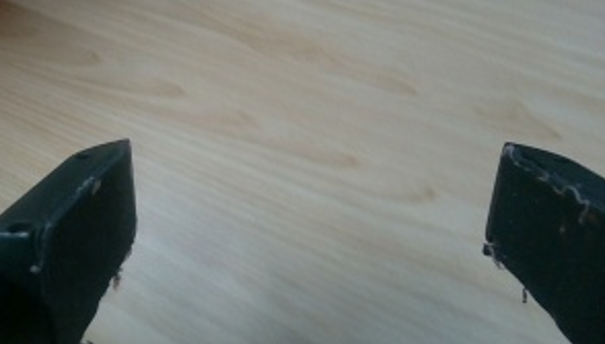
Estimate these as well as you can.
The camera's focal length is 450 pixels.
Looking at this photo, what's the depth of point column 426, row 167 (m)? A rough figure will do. I'd estimate 0.19 m.
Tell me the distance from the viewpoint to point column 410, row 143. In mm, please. It's roughly 202 mm from the lens.
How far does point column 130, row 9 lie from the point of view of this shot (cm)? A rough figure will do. Somewhere near 24 cm.
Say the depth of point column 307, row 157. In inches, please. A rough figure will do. Its depth is about 7 in.
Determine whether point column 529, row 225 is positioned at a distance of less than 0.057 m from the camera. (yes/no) No
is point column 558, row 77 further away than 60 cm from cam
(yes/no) No
